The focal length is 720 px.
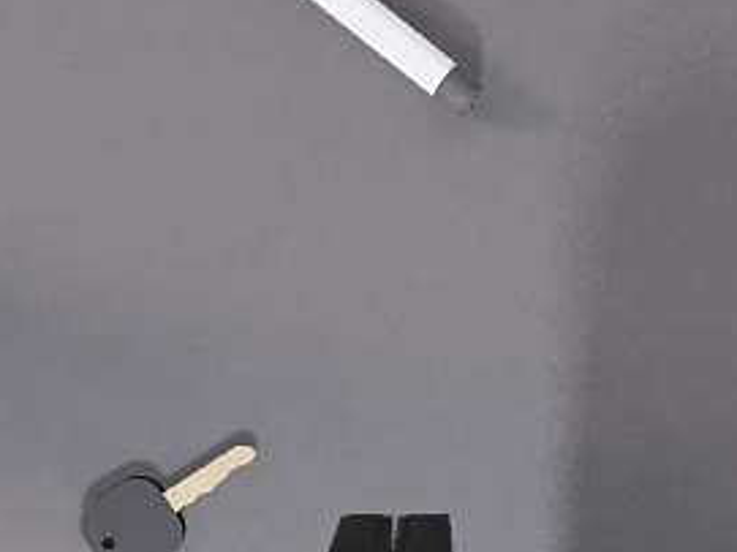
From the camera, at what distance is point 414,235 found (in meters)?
0.232

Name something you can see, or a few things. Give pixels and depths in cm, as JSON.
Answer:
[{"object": "key", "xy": [148, 515], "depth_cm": 24.6}]

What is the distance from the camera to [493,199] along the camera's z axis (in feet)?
0.751

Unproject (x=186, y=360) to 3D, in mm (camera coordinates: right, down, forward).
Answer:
(-56, 26, 243)

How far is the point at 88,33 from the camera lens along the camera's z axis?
236 millimetres

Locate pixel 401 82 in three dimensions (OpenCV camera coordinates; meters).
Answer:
(0.011, -0.062, 0.228)

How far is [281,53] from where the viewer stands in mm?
230

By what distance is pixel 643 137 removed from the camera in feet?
0.729

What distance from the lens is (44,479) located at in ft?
0.823

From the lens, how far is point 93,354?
24.6 centimetres

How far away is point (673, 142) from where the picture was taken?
0.726 feet
